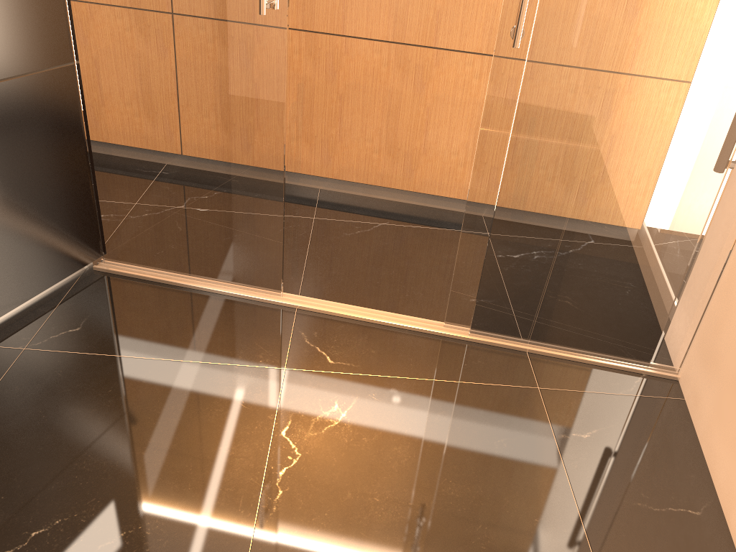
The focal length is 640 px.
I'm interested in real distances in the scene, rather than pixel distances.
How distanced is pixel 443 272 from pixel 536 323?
691 mm

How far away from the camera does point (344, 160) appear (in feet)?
12.5

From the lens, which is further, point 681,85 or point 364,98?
point 364,98

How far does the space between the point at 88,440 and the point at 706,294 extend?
2285 millimetres

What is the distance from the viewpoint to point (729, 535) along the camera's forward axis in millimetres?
1986

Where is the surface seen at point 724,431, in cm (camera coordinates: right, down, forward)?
(120, 53, 215)

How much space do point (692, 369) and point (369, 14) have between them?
232 cm

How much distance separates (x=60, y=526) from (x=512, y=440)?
4.80 feet

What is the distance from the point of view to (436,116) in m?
3.55

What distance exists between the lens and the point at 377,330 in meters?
2.75

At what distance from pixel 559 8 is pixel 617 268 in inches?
38.7

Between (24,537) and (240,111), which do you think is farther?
(240,111)

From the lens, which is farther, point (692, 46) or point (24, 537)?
point (692, 46)

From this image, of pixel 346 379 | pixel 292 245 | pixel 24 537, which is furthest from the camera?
pixel 292 245

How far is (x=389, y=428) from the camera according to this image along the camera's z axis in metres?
2.25

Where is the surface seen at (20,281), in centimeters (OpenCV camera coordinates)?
(-139, 2, 256)

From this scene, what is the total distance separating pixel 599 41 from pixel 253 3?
1.19 m

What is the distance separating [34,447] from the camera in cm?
204

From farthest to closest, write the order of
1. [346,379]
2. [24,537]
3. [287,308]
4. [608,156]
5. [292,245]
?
1. [292,245]
2. [287,308]
3. [346,379]
4. [608,156]
5. [24,537]

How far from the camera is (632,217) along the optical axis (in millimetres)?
2344

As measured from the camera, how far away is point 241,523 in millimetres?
1869

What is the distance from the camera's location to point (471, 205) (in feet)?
8.13

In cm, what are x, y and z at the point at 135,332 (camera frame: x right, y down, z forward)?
(-95, 23, 259)
